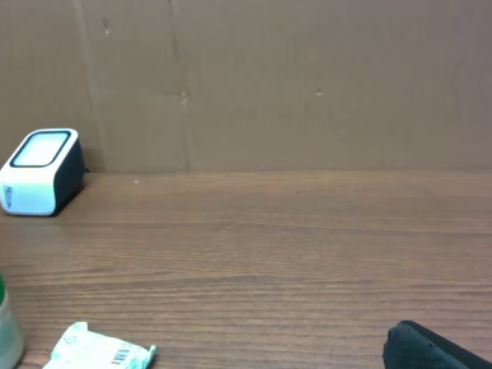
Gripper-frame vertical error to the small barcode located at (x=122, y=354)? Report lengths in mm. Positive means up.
-167

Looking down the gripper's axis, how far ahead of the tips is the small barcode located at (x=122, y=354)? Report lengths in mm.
155

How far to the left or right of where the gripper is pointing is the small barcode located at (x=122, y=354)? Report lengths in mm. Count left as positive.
52

